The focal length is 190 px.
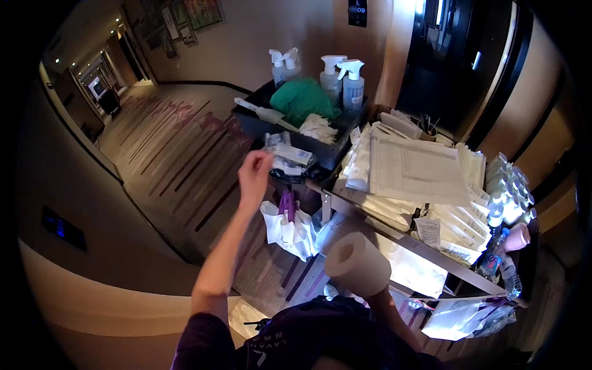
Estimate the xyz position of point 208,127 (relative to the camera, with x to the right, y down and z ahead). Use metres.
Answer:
(-1.101, -0.684, 1.957)

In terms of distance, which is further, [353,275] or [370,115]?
[370,115]

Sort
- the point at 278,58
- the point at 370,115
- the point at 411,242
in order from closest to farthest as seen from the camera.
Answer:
the point at 411,242
the point at 278,58
the point at 370,115

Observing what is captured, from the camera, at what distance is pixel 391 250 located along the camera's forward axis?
0.594m

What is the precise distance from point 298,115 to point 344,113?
16.6 centimetres

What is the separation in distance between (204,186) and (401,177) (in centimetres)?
175.8

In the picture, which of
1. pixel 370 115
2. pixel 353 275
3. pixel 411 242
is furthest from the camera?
pixel 370 115

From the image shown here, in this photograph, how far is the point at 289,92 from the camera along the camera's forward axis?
1.696 feet

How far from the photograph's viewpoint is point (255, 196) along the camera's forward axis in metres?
0.412

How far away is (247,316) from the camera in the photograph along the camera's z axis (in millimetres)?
1207

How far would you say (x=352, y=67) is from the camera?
435 millimetres

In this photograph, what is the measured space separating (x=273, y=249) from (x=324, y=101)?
50.42 inches

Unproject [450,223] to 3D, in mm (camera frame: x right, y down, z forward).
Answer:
(379, 96, 368)

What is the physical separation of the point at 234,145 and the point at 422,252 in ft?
6.149

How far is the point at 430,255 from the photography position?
41.4 cm

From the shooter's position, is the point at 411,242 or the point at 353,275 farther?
the point at 411,242

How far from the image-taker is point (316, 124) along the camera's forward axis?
463 mm

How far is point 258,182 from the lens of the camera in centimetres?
41.4

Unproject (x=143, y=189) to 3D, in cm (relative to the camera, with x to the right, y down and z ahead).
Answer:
(-177.3, 3.8, 155.7)

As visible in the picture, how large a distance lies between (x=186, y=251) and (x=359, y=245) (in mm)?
1745

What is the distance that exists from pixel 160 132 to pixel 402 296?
3.122 m

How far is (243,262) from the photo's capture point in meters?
1.414
